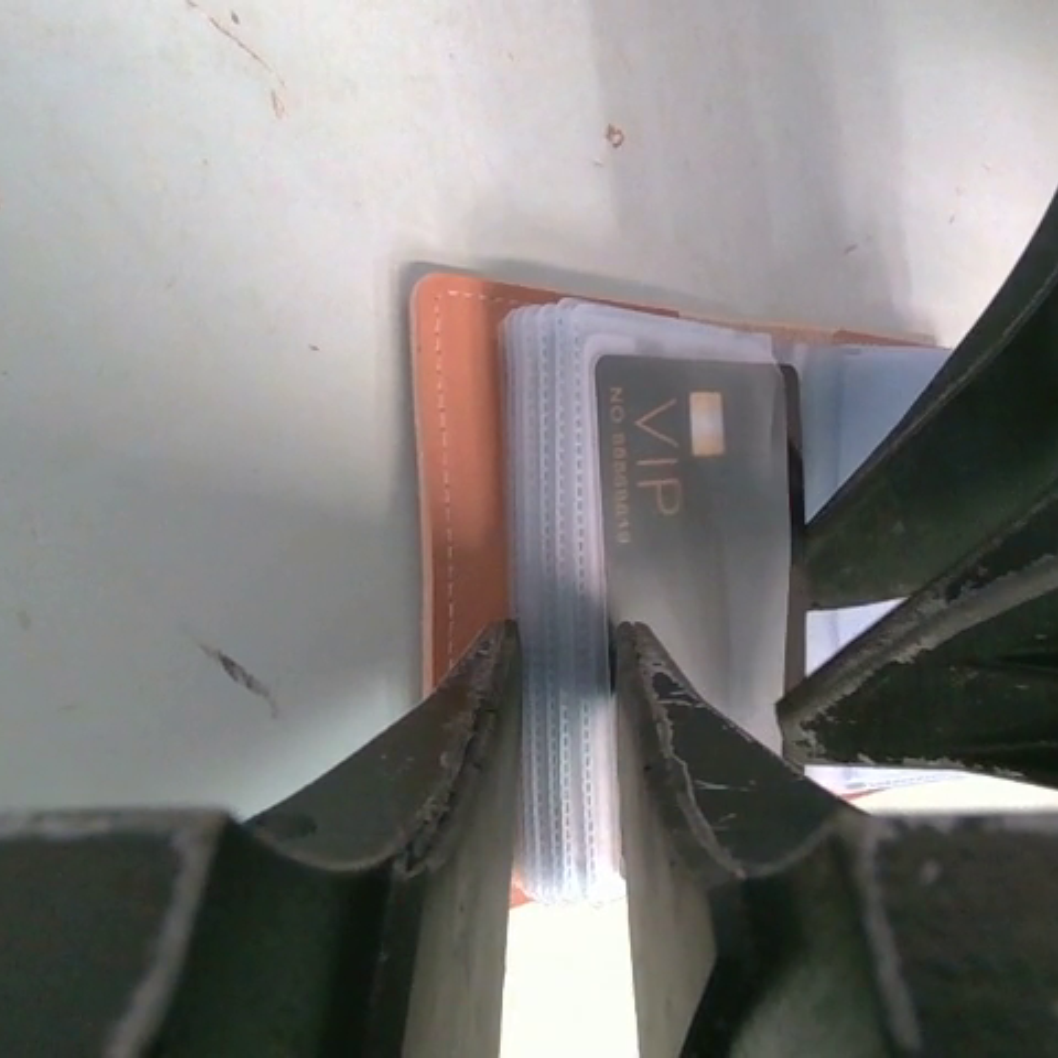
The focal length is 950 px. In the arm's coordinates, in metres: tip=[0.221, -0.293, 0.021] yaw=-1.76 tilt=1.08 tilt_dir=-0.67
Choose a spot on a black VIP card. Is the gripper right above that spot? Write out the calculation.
Black VIP card: at (699, 468)
Going straight down, the gripper lands at: (568, 645)
Error right in the picture: about 0.026 m
Error up in the picture: about 0.028 m
Picture right, in the arm's axes = (cos(yaw), sin(yaw)) = (cos(-1.76), sin(-1.76)) = (-0.188, -0.982)
Picture up, in the arm's axes = (-sin(yaw), cos(yaw)) = (0.982, -0.188)
Move = error right * picture right + error up * picture up = 0.026 * (-0.188, -0.982) + 0.028 * (0.982, -0.188) = (0.023, -0.031) m
Target = tip + move = (0.221, -0.293) + (0.023, -0.031) = (0.244, -0.324) m
Length of the move = sqrt(0.023^2 + (-0.031)^2) = 0.039 m
Lined up (within 0.02 m)? 0.039 >= 0.02, so no
